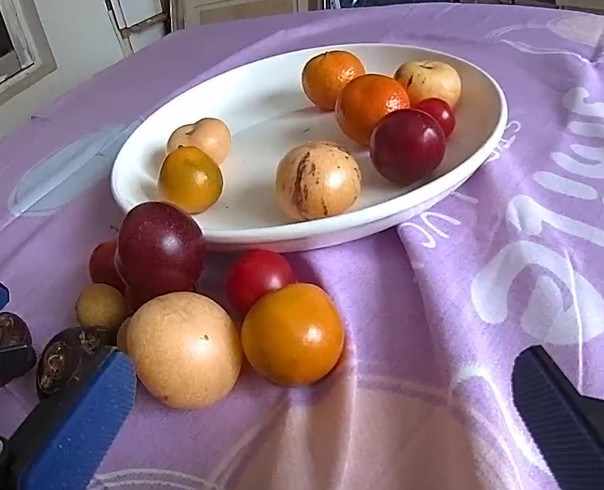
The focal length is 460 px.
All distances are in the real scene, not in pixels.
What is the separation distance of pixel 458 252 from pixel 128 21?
1.66 metres

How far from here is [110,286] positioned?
217 mm

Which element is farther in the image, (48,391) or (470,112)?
(470,112)

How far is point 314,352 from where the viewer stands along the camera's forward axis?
0.16m

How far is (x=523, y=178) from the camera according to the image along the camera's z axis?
244 mm

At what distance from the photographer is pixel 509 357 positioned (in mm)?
166

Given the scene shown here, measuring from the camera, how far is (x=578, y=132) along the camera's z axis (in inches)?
10.55

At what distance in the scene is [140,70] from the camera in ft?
2.03

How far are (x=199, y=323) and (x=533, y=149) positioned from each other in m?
0.23

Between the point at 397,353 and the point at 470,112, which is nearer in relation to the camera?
the point at 397,353

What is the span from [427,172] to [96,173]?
0.920 ft

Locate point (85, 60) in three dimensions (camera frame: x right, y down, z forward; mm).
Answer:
(-756, -629, 1381)

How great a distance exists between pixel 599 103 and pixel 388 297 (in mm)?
247

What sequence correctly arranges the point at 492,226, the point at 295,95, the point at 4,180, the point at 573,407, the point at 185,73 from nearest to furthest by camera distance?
1. the point at 573,407
2. the point at 492,226
3. the point at 295,95
4. the point at 4,180
5. the point at 185,73

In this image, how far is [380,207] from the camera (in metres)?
0.19

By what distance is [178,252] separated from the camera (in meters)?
0.18

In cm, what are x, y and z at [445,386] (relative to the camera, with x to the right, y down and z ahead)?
(4.9, 5.0, 14.9)

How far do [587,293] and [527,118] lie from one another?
0.551 feet

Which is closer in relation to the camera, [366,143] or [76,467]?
[76,467]

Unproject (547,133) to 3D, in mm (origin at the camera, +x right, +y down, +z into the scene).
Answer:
(166, -74, 275)

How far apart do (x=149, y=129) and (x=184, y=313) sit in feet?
0.70

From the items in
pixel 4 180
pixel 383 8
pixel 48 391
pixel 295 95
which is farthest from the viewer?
pixel 383 8

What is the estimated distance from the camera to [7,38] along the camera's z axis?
1.20 meters
